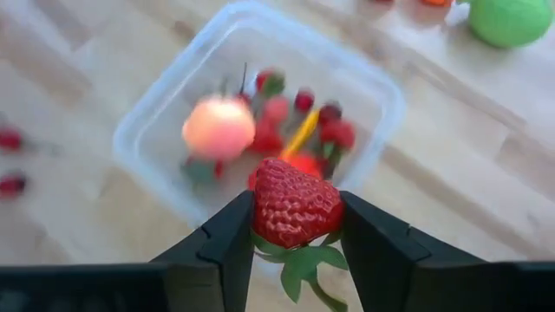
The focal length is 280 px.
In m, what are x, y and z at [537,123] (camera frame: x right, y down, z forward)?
(0.253, -0.031, 0.271)

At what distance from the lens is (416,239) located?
68mm

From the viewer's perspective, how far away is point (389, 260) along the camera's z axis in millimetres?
69

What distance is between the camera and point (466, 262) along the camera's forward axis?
0.190 feet

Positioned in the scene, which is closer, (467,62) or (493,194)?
(493,194)

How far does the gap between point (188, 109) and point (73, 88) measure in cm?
13.0

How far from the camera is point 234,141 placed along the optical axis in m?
0.220

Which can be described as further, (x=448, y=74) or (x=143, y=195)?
(x=448, y=74)

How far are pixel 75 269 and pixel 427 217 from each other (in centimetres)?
27.4

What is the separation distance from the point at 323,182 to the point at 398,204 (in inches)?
7.07

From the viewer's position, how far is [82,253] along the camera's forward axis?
0.254 m

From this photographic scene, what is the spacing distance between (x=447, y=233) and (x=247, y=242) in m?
0.234

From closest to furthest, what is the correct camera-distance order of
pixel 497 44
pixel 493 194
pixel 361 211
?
pixel 361 211 → pixel 493 194 → pixel 497 44

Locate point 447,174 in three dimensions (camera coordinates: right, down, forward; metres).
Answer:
(0.160, 0.018, 0.262)

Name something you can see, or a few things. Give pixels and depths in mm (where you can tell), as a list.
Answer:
- strawberry (293, 206): 95 mm
- clear box (259, 113)

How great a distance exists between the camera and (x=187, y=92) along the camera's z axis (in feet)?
0.956

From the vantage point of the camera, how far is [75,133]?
0.284 metres

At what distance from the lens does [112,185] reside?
26.9 centimetres
